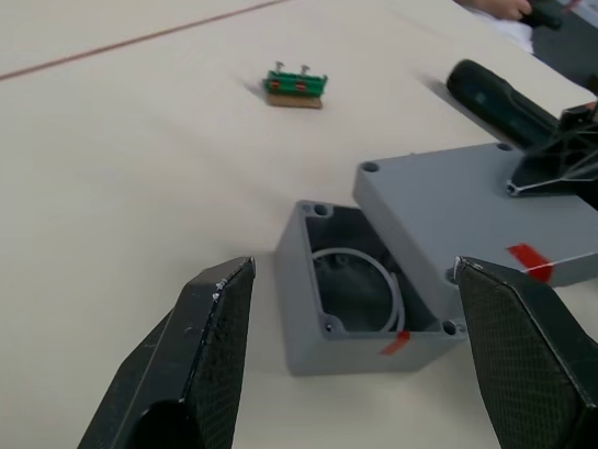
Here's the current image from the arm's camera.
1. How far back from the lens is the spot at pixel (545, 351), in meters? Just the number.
0.061
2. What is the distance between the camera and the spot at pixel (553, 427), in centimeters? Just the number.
5.8
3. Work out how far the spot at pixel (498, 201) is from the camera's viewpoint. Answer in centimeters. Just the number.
16.5
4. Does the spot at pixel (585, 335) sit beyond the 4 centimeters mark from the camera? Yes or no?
yes
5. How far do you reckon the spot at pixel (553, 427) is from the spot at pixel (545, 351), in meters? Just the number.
0.010
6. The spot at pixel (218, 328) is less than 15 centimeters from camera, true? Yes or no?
yes
